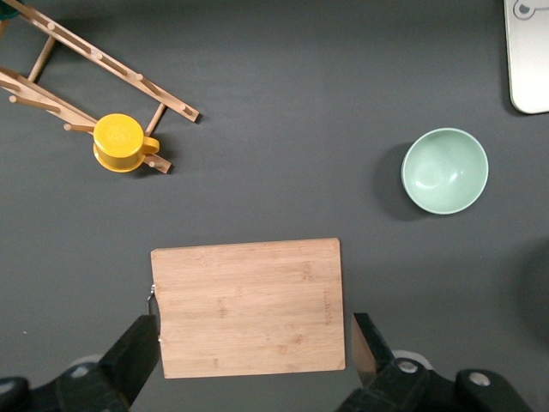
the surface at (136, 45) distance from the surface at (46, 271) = 43.7 centimetres.
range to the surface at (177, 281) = 58.8 centimetres.
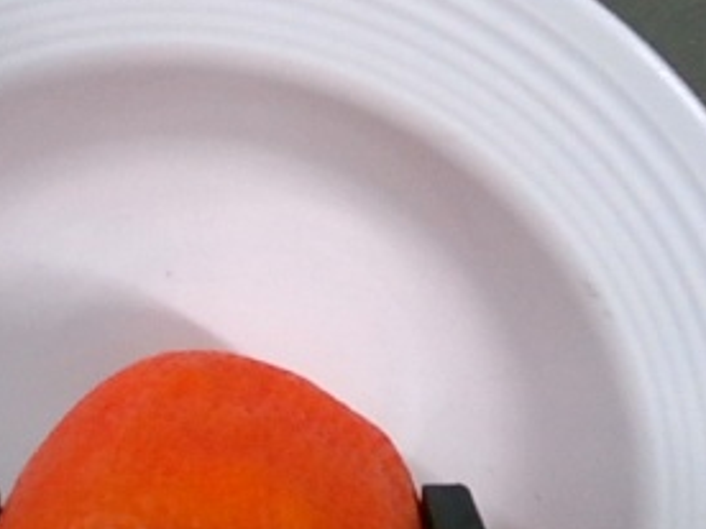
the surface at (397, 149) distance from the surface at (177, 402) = 5.6 centimetres.
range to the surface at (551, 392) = 18.0 centimetres.
